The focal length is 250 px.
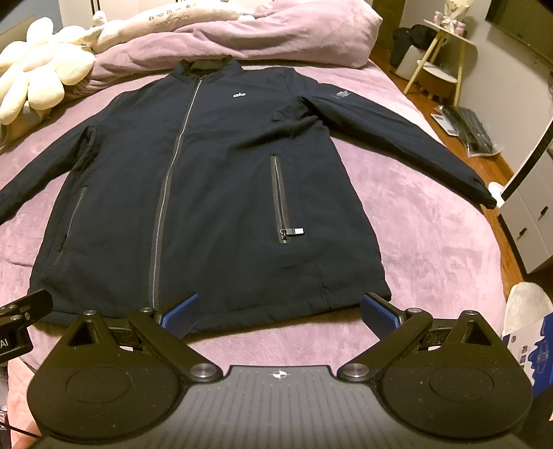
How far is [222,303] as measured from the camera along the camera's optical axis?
277 millimetres

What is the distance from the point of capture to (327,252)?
30.5cm

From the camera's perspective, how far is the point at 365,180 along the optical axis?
40.1 centimetres

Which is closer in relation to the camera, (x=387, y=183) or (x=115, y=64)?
(x=387, y=183)

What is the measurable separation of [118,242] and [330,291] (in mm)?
286

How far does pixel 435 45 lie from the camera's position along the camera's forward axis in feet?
4.50

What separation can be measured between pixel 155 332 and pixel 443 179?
495 mm

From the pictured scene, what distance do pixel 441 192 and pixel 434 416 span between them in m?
0.45

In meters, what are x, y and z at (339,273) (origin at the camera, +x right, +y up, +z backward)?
(0.069, -0.046, -0.291)

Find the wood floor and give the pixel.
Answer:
(503, 167)

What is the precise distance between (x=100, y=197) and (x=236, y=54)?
0.59 meters

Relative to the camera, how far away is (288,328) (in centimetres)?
27.7

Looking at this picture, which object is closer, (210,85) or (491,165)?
(210,85)

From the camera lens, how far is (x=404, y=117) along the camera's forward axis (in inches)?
20.10

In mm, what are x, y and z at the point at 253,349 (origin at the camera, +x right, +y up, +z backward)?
(-28, -127, -262)

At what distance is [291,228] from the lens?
1.071 feet

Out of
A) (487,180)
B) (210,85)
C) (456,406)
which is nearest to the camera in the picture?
(456,406)

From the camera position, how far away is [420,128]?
49.2 centimetres

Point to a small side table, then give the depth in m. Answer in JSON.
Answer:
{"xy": [440, 73], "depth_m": 1.507}
